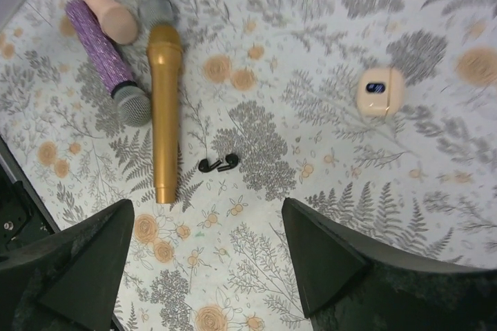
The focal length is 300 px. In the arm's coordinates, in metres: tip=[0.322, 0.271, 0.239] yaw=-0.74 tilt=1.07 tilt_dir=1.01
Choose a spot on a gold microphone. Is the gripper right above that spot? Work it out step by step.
Gold microphone: at (163, 110)
Where the gripper would land: (266, 212)
Error right in the picture ~ -0.121 m
Error up in the picture ~ 0.129 m
Picture right, in the arm's axes = (cos(yaw), sin(yaw)) = (cos(-0.74), sin(-0.74)) = (0.738, -0.674)
Picture up, in the arm's axes = (-sin(yaw), cos(yaw)) = (0.674, 0.738)
Move = error right * picture right + error up * picture up = -0.121 * (0.738, -0.674) + 0.129 * (0.674, 0.738) = (-0.002, 0.177) m
Target = tip + move = (0.322, 0.271) + (-0.002, 0.177) = (0.320, 0.448) m
Length of the move = sqrt((-0.002)**2 + 0.177**2) = 0.177 m
Lined up (within 0.02 m)? 0.177 >= 0.02, so no
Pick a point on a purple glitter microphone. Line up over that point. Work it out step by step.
Purple glitter microphone: at (110, 65)
Where the gripper would land: (266, 212)
Error right in the picture ~ -0.198 m
Error up in the picture ~ 0.199 m
Picture right, in the arm's axes = (cos(yaw), sin(yaw)) = (cos(-0.74), sin(-0.74)) = (0.738, -0.674)
Picture up, in the arm's axes = (-sin(yaw), cos(yaw)) = (0.674, 0.738)
Move = error right * picture right + error up * picture up = -0.198 * (0.738, -0.674) + 0.199 * (0.674, 0.738) = (-0.012, 0.280) m
Target = tip + move = (0.322, 0.271) + (-0.012, 0.280) = (0.310, 0.551) m
Length of the move = sqrt((-0.012)**2 + 0.280**2) = 0.280 m
Lined up before moving (within 0.02 m)? 0.280 >= 0.02, so no
